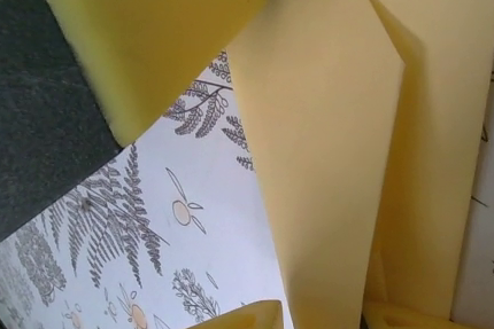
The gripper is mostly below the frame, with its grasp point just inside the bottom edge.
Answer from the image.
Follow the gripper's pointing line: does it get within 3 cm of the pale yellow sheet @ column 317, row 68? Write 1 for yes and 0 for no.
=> 0
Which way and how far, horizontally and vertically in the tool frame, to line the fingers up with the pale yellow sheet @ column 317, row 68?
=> 0.1 cm to the left and 5.1 cm up
